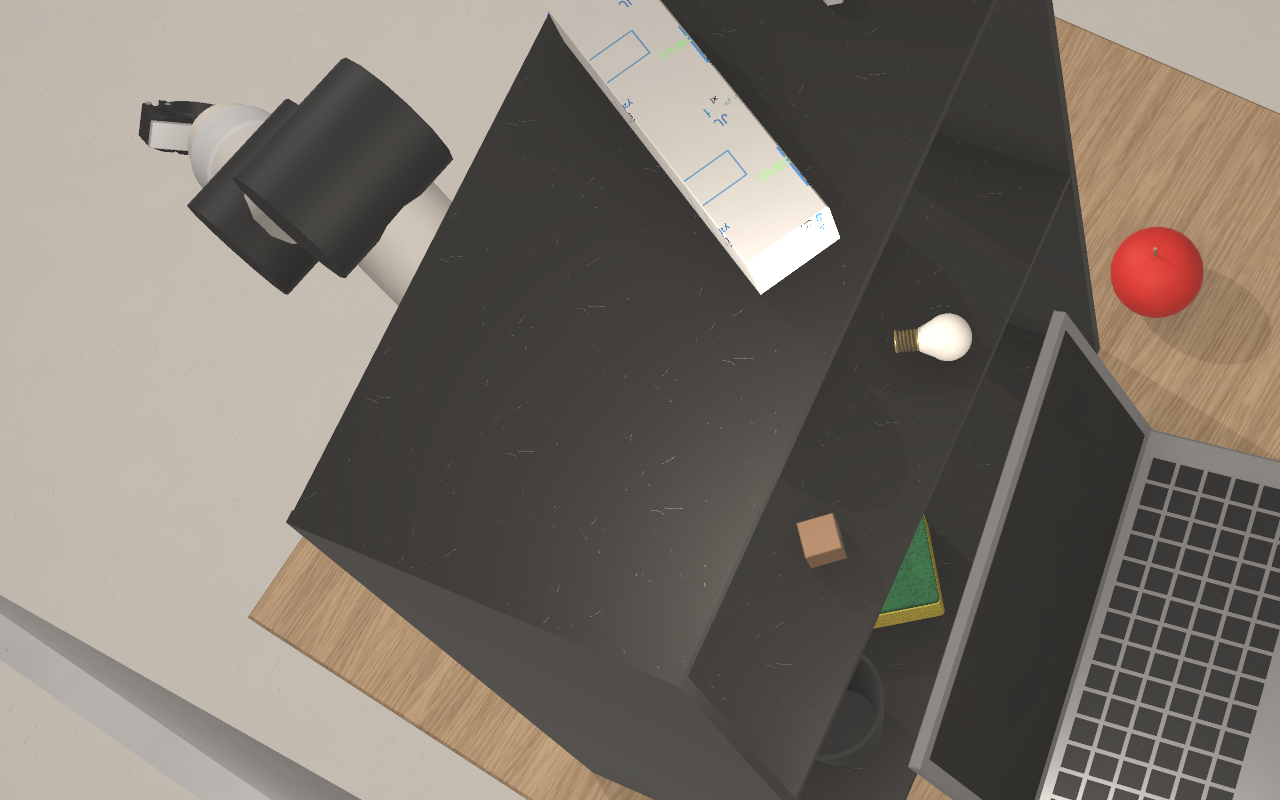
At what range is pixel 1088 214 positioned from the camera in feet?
5.42

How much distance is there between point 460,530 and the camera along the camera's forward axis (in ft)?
3.45

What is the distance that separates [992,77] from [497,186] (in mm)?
325

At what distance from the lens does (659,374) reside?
3.461 feet

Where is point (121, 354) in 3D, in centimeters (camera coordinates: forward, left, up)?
(286.6, 65.6, 5.8)

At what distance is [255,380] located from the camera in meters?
2.81

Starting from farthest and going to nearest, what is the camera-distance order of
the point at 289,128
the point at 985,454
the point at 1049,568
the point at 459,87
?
the point at 459,87
the point at 985,454
the point at 1049,568
the point at 289,128

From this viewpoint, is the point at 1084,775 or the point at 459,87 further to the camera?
the point at 459,87

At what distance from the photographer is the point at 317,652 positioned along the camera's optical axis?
65.87 inches

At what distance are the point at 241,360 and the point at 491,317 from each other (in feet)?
5.86

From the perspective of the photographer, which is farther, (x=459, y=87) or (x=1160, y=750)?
(x=459, y=87)

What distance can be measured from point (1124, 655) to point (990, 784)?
15.4 cm

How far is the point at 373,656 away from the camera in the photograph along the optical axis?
166.1cm

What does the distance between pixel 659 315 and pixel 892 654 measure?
0.57 meters

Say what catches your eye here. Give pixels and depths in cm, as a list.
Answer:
- bulb (937,338): 130.6 cm
- block (821,540): 128.3 cm

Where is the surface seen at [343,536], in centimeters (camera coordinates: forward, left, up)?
(106.3, 13.9, -6.4)

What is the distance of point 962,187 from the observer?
1.36 m

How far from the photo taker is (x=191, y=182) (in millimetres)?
2934
